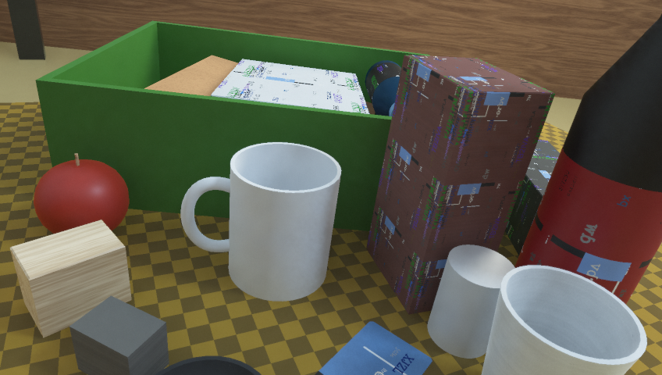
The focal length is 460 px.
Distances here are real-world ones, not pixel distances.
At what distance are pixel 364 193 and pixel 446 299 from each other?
0.147m

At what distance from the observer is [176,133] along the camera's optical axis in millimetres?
408

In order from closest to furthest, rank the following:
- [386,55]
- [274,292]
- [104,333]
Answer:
[104,333], [274,292], [386,55]

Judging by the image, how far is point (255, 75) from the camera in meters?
0.562

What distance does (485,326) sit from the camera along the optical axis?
12.53 inches

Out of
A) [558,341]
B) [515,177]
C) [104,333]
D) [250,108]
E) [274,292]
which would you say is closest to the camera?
[104,333]

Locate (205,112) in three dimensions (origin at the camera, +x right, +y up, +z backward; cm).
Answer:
(-11.0, 6.5, -39.9)

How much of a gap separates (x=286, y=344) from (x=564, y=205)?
0.688 ft

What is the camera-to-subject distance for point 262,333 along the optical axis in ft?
1.080

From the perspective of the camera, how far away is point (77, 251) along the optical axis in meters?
0.305

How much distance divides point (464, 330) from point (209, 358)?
17.3 centimetres

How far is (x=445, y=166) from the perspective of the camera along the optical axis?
30.4 centimetres

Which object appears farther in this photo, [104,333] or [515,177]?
[515,177]

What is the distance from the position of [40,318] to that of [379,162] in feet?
0.941

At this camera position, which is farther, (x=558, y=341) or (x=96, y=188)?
(x=96, y=188)

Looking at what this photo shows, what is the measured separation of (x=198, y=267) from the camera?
38.3 cm

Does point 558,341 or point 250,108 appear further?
point 250,108

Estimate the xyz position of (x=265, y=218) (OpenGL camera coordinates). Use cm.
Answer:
(-4.7, -2.2, -32.4)

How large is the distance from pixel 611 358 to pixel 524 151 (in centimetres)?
13.7

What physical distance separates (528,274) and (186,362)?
0.216 m

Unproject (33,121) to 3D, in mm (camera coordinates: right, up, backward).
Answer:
(-384, 85, -591)

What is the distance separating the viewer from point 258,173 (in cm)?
38.6

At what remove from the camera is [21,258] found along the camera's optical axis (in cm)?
29.4
